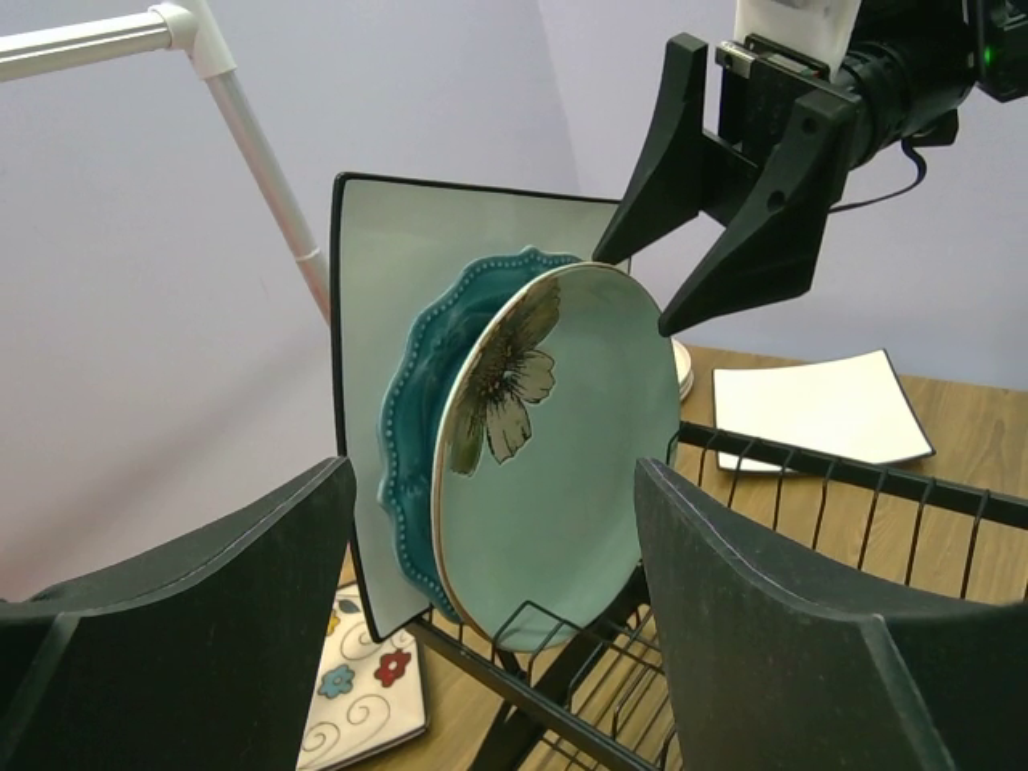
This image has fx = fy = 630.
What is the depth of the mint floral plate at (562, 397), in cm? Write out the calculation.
Real size ≈ 18.7 cm
Opposite edges: (495, 642), (604, 265)
Size in pixels = √((604 - 495)² + (642 - 265)²) = 392 px
Depth = focal length · real size / size in pixels = 630 · 18.7 / 392 = 30.1 cm
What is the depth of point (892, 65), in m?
0.302
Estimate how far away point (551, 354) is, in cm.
31.6
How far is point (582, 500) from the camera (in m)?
0.346
